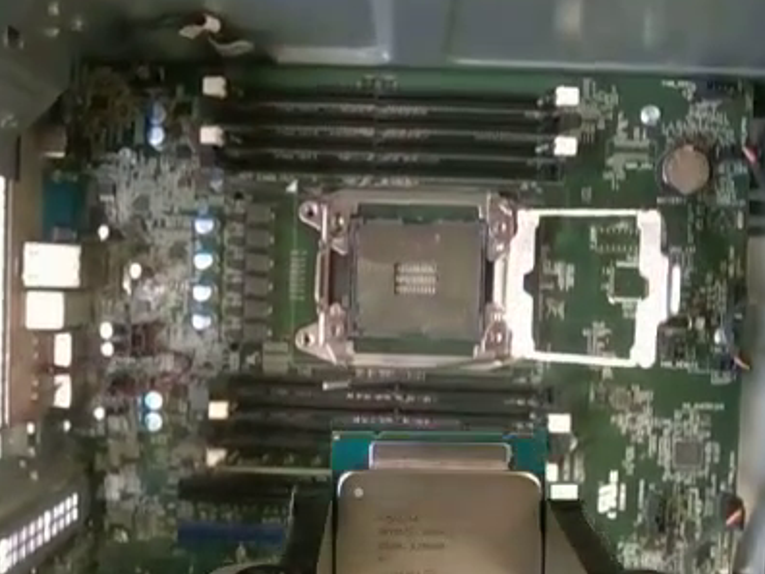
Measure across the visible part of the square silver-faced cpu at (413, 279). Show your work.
Actual span ~ 7.8 cm
Opposite edges: (315, 279), (495, 279)
Apparent span = 495 - 315 = 180 px
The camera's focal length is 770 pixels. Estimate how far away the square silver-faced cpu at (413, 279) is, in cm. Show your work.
Distance from the camera = focal length * actual span / apparent span = 770 * 7.8 / 180 = 33.4 cm
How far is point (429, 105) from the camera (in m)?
0.330
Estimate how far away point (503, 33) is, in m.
0.289
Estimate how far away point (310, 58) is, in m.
0.327
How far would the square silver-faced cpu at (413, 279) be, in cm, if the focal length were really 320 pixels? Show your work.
Distance from the camera = focal length * actual span / apparent span = 320 * 7.8 / 180 = 13.9 cm
